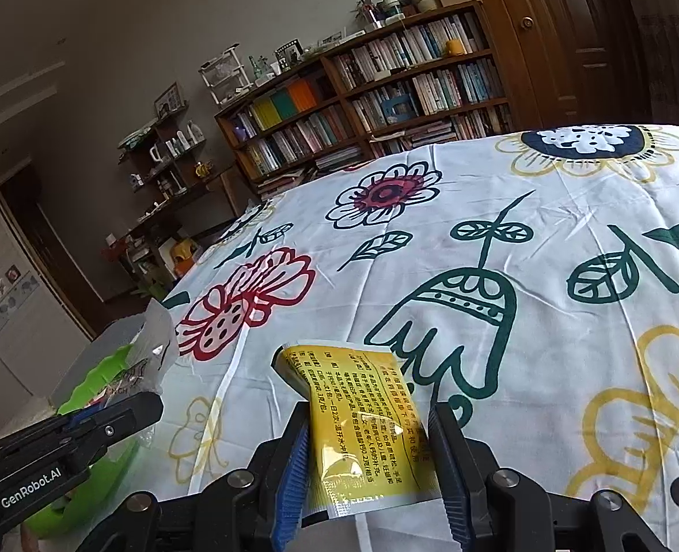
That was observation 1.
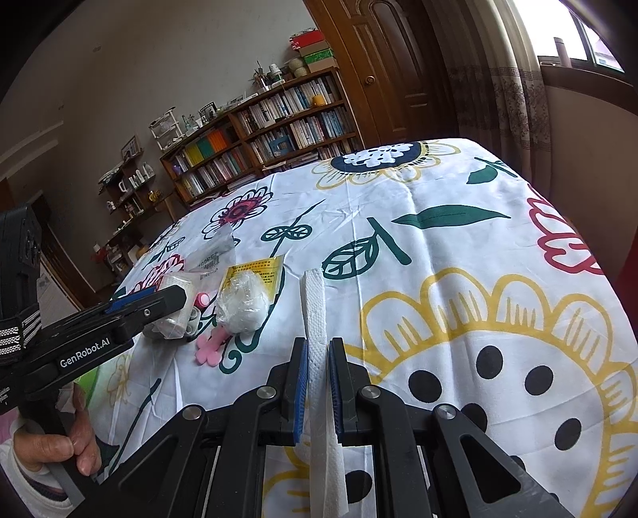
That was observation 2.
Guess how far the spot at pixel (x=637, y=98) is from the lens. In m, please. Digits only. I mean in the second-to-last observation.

1.167

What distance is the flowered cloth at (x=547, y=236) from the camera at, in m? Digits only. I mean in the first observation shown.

0.225

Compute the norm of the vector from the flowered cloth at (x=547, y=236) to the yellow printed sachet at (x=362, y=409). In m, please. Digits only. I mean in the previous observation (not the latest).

0.198

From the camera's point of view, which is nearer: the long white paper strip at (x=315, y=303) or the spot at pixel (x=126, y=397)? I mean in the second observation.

long white paper strip at (x=315, y=303)

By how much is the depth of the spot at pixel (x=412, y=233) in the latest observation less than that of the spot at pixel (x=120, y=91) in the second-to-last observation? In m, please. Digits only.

2.092

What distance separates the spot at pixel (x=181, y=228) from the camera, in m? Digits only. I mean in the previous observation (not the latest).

2.977

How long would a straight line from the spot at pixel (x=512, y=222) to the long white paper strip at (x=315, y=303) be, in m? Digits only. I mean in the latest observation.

0.185

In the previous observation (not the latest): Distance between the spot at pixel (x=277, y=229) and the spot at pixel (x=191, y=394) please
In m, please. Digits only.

0.270

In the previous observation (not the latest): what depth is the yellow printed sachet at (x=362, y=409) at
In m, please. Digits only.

0.110

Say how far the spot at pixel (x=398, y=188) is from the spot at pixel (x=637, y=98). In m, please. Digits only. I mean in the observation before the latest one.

1.817

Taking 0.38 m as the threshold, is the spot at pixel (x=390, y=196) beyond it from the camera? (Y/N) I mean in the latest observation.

N.

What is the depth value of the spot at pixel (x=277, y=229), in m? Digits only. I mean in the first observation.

0.487

